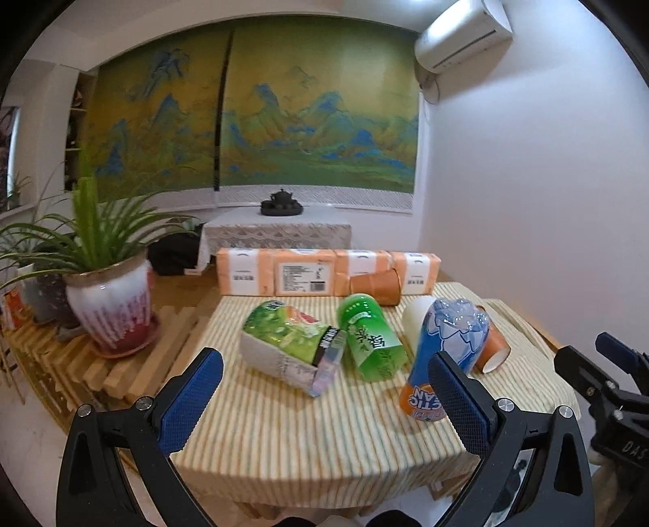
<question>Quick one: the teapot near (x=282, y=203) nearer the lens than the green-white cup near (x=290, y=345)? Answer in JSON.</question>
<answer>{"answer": false}</answer>
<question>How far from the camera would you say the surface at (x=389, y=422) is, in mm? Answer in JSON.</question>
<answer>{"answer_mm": 227}</answer>
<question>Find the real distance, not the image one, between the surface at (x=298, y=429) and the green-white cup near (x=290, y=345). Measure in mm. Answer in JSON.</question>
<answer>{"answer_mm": 90}</answer>
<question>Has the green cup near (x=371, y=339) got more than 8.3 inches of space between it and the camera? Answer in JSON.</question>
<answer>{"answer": true}</answer>
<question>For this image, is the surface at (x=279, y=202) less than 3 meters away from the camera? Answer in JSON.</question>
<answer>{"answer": true}</answer>
